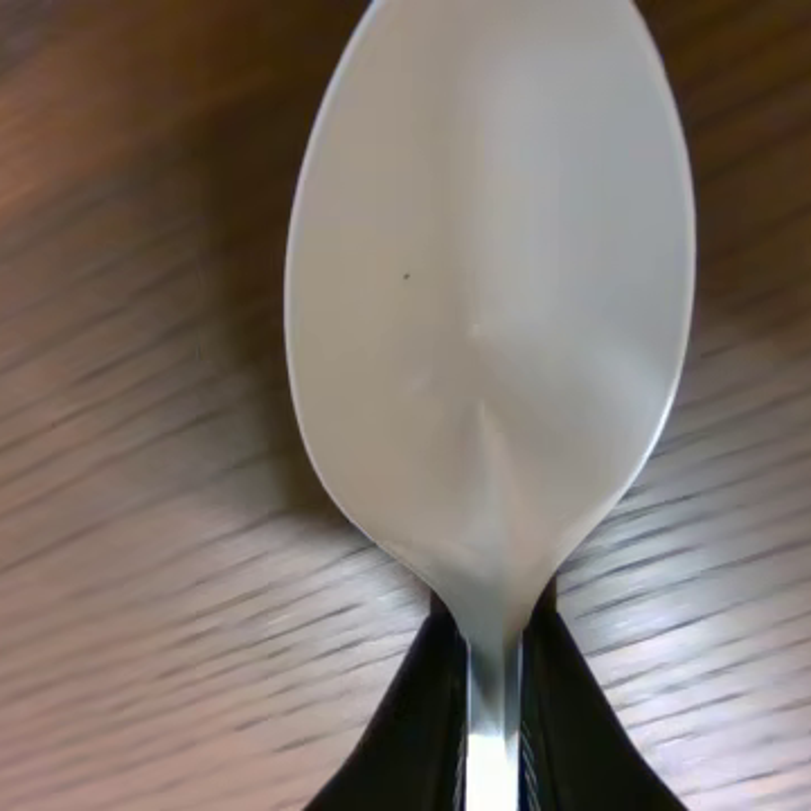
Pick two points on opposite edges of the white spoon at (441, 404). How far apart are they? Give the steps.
Physical span ≈ 4.1 cm
Edges: (296, 404), (670, 404)
Apparent span = 670 - 296 = 374 px
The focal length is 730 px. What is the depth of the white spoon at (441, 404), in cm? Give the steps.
Depth = focal length × physical span / apparent span = 730 × 4.1 / 374 = 8.0 cm
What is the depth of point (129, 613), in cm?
9.8
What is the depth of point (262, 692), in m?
0.103
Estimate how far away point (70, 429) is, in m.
0.086
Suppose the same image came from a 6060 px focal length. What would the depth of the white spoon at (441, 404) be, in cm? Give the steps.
Depth = focal length × physical span / apparent span = 6060 × 4.1 / 374 = 66.4 cm
